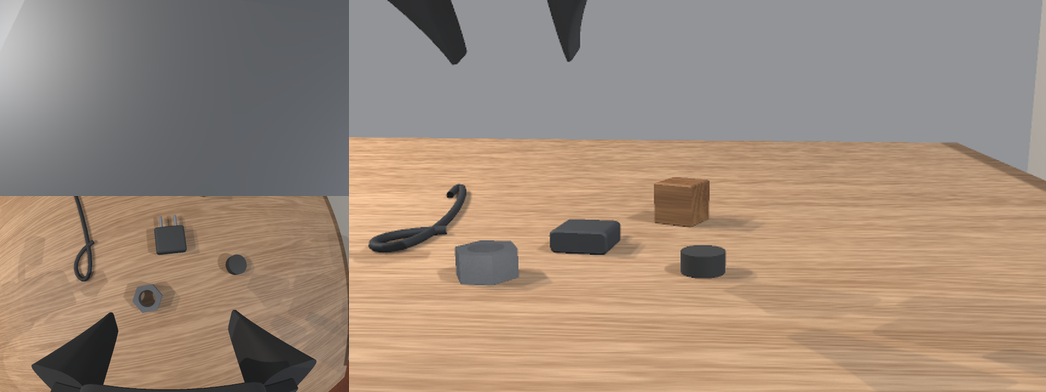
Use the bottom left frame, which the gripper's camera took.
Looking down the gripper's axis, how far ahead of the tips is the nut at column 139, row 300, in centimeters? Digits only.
9.7

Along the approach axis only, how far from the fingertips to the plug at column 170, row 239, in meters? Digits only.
0.133

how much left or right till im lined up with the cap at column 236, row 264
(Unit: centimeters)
right: 8.3

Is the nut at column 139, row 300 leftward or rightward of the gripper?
left

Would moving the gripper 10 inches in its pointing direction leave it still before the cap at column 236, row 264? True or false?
False.

